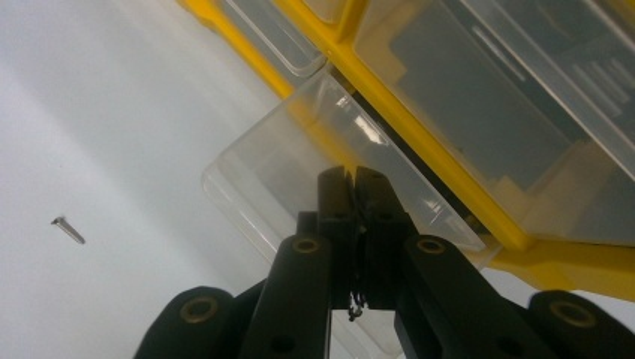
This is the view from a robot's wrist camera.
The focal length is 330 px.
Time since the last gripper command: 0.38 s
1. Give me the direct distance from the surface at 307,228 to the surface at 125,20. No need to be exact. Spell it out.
twenty-five centimetres
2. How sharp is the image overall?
Somewhat soft and grainy.
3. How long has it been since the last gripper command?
0.38 s
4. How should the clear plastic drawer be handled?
Grip it gently by an edge and move it slowly so the plastic doesn't crack.
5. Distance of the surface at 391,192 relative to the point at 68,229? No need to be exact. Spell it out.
twenty-four centimetres
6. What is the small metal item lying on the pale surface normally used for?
It is normally used to fasten parts together.
